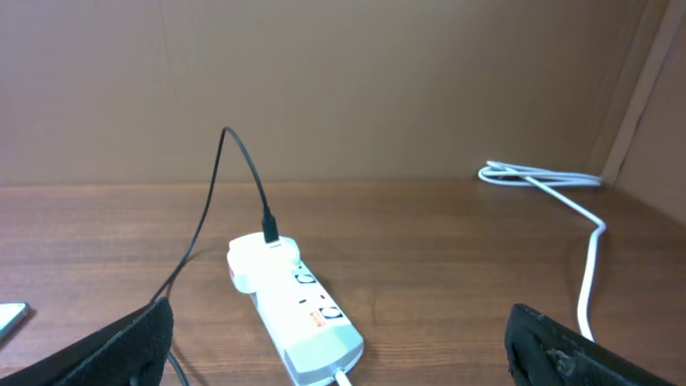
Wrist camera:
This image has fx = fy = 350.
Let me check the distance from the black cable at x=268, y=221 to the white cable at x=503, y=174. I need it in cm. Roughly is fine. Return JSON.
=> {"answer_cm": 47}
